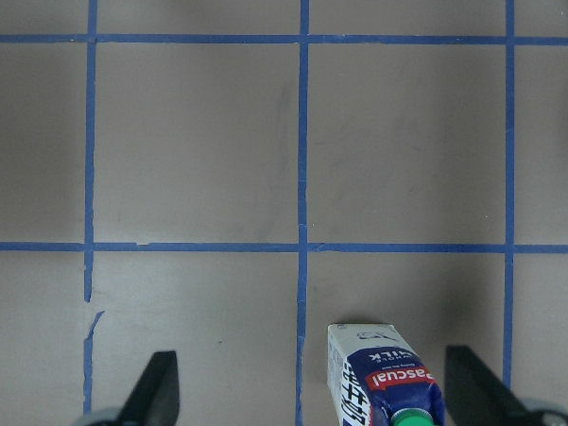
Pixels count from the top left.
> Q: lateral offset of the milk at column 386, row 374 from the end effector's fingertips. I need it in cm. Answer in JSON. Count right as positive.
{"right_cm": 7.4}
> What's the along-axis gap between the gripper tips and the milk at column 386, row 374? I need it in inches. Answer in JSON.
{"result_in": 6.9}
